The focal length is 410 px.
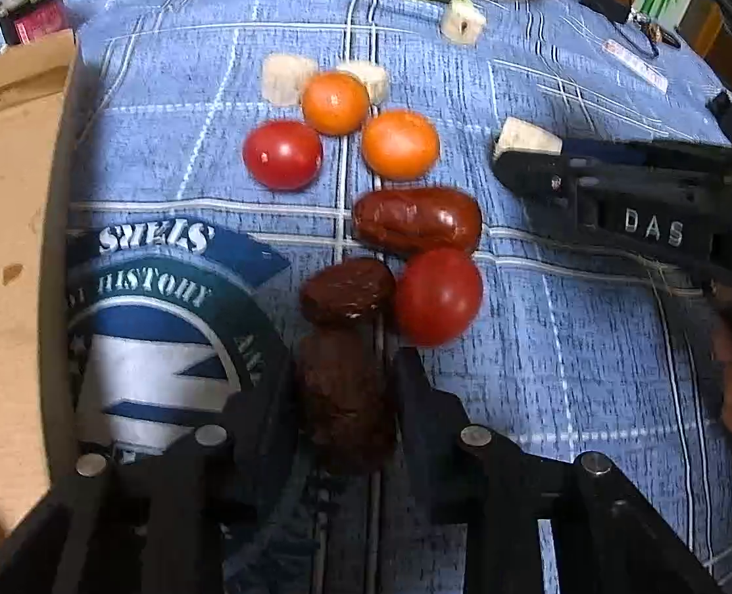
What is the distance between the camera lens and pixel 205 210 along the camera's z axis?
151 mm

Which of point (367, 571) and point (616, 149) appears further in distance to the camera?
point (616, 149)

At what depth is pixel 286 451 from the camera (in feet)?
0.308

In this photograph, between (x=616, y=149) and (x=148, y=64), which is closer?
(x=616, y=149)

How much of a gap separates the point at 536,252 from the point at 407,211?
0.068 metres

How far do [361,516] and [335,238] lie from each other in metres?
0.100

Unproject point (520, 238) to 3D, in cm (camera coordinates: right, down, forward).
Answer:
(6.8, -2.4, 16.7)

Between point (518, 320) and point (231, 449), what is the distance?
0.373ft

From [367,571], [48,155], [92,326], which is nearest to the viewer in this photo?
[367,571]

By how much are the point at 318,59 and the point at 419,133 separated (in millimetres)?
98

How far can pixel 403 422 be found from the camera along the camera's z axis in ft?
0.302

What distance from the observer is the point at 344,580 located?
0.099 metres

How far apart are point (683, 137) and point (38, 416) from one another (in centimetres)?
43.6

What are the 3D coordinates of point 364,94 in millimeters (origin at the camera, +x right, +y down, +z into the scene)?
(0, -92, 169)

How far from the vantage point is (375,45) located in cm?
21.0

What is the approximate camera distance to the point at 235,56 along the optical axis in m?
0.202

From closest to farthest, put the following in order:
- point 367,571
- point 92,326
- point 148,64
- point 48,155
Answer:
point 367,571 < point 92,326 < point 48,155 < point 148,64

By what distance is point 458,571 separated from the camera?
0.339ft

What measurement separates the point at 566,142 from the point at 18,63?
0.315 m

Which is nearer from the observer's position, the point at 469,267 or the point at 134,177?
the point at 469,267

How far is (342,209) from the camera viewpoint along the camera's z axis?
0.162m

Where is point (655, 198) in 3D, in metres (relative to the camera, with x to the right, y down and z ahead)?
(0.082, -0.025, 0.091)

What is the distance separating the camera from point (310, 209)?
0.160 metres
